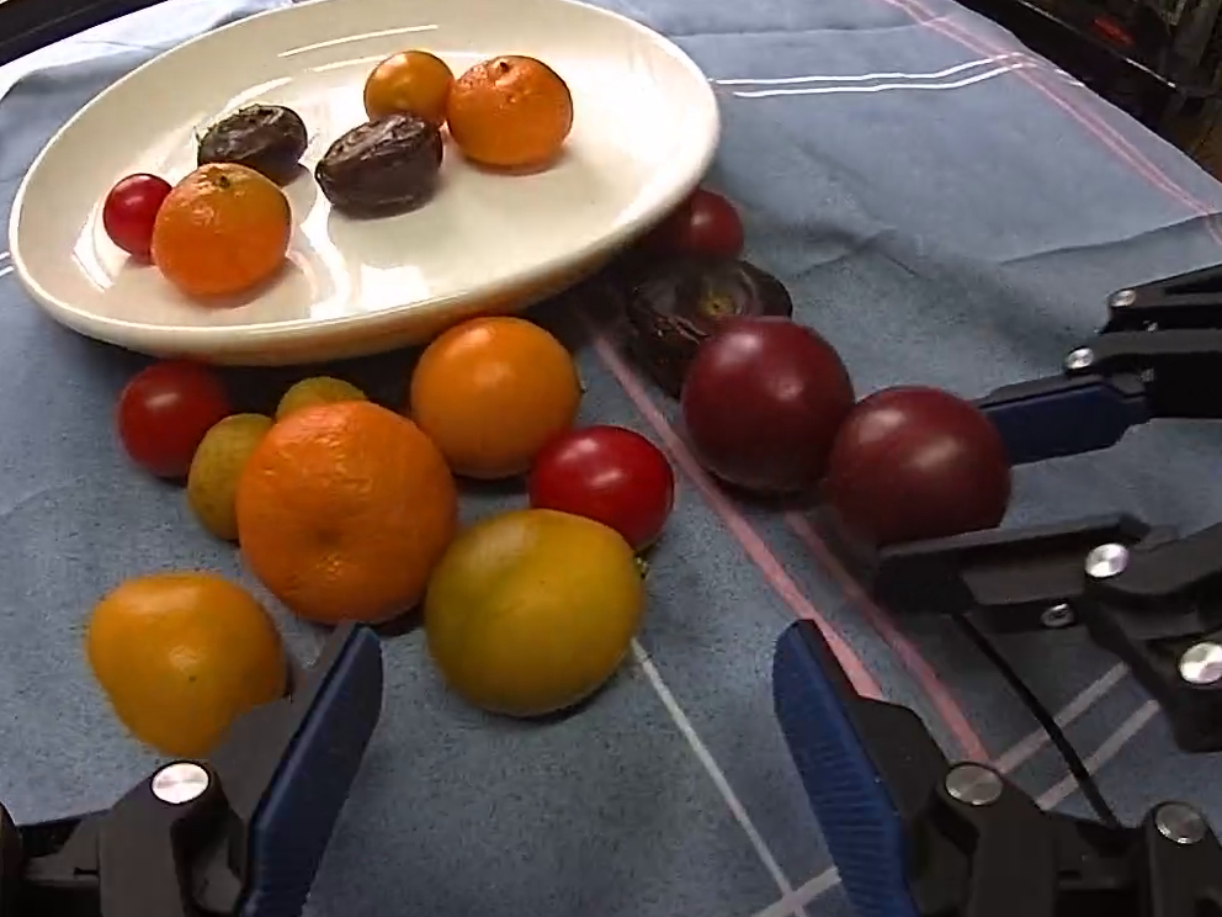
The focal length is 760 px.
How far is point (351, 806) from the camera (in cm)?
12.8
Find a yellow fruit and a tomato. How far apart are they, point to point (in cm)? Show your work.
Yellow fruit: at (535, 600), depth ≈ 12.6 cm
Tomato: at (602, 472), depth ≈ 15.3 cm
Offset in the image plane ≈ 2.4 cm
Depth offset = 15.3 - 12.6 = 2.7 cm
Straight-line distance = sqrt(offset in the image plane^2 + depth offset^2) = sqrt(2.4^2 + 2.7^2) = 3.6 cm
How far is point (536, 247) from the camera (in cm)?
22.6
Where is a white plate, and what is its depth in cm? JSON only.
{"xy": [487, 244], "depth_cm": 22.7}
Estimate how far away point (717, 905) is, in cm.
11.7
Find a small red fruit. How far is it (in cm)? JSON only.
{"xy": [131, 211], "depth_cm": 20.5}
